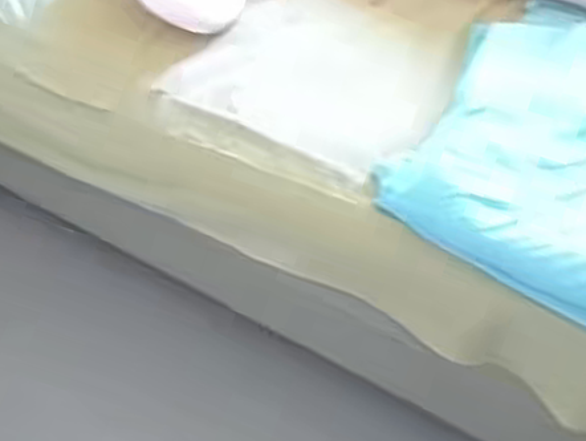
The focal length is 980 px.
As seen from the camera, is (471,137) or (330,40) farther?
(330,40)

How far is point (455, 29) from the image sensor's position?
142.3 cm

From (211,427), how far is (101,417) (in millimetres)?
152

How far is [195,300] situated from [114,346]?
0.399 ft

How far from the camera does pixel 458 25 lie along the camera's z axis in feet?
4.690

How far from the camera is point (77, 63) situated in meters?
1.433

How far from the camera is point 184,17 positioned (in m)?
1.447

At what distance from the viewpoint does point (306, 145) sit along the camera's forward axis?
1.314 m

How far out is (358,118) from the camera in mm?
1344

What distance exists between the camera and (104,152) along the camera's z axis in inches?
47.26

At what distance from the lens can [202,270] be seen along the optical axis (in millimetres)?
1292

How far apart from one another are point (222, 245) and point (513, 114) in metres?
0.411

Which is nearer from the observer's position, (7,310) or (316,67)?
(7,310)

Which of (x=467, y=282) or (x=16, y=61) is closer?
(x=467, y=282)

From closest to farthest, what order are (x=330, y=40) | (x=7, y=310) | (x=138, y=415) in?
(x=7, y=310), (x=138, y=415), (x=330, y=40)

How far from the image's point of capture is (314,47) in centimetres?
142.5

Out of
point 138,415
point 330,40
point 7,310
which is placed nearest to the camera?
point 7,310

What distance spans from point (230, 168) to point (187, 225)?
0.304 ft

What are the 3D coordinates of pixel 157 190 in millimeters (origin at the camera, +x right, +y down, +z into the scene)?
(-173, -38, 1239)

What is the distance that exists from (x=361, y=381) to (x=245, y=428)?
17.3 cm

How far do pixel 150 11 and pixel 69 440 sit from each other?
2.061ft

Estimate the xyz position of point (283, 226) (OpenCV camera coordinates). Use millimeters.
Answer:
(-14, 8, 1303)

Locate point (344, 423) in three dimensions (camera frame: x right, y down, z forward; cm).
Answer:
(7.0, 28.1, 137.0)
